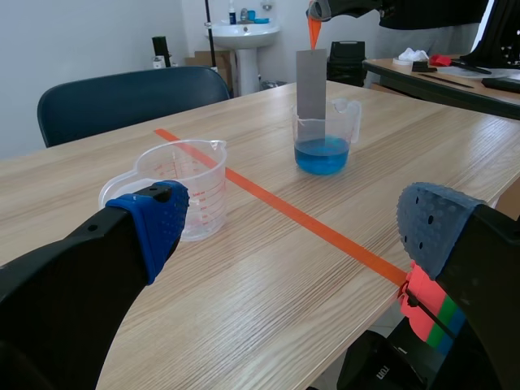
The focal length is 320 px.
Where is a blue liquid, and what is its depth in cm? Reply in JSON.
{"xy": [323, 156], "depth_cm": 44.0}
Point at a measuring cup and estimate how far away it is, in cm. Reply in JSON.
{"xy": [192, 162], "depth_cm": 36.3}
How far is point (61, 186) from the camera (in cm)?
46.0
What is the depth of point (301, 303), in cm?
27.5
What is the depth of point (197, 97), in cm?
79.4
